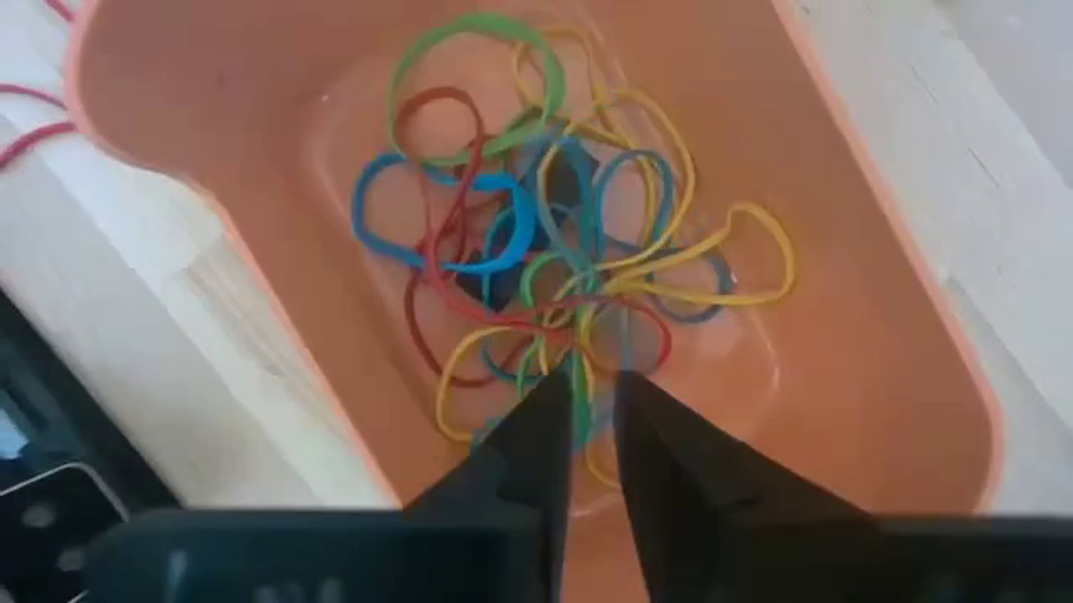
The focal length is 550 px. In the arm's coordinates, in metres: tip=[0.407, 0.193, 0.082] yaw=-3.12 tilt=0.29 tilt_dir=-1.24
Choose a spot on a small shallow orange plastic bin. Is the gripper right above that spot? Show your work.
Small shallow orange plastic bin: pixel (225, 91)
Where the gripper would land: (585, 335)
Gap right in the image ≈ -0.101 m
Gap up in the image ≈ 0.073 m
Image right, in the arm's axes = (cos(yaw), sin(yaw)) = (cos(-3.12), sin(-3.12)) = (-1.000, -0.022)
Image up, in the arm's axes = (-sin(yaw), cos(yaw)) = (0.022, -1.000)
Move = gap right × image right + gap up × image up = -0.101 × (-1.000, -0.022) + 0.073 × (0.022, -1.000) = (0.103, -0.071) m
Goal = tip + move = (0.407, 0.193) + (0.103, -0.071) = (0.510, 0.122) m
Length of the move = √(0.103² + (-0.071)²) = 0.125 m
Lined up (within 0.02 m)? 0.125 ≥ 0.02, so no
